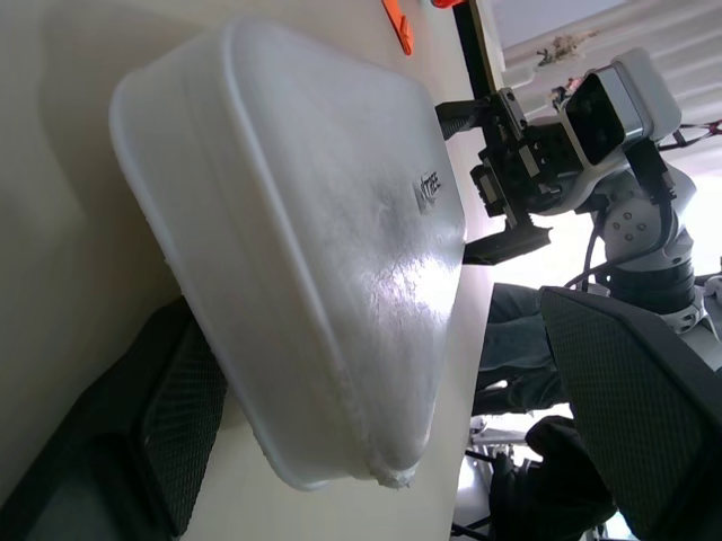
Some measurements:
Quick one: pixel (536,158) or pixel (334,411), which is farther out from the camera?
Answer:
Pixel (536,158)
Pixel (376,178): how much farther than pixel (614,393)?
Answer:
29 millimeters
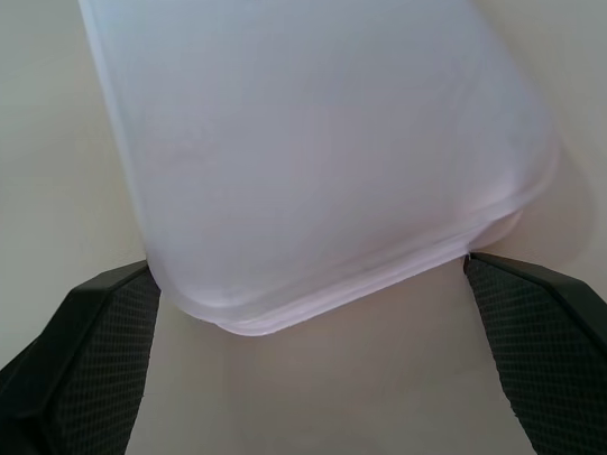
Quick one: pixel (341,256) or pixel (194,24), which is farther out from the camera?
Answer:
Pixel (194,24)
